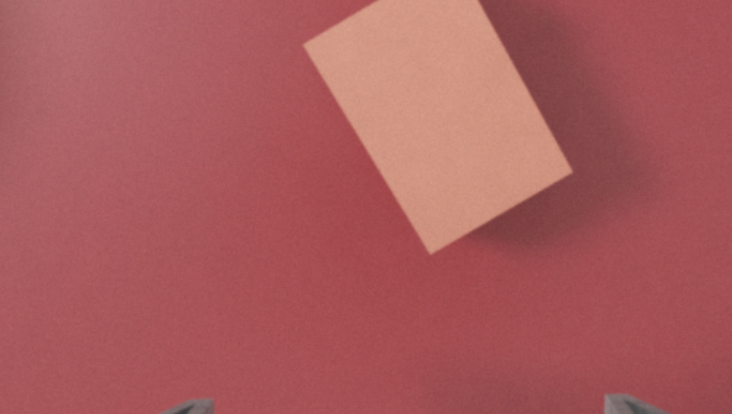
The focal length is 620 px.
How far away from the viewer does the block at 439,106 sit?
12.9 cm
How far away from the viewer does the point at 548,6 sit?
14.5 cm
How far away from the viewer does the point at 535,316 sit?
16.2 cm
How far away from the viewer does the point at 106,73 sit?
15.6 cm
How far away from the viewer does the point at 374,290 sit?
16.3 cm
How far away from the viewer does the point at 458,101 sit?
12.8 cm
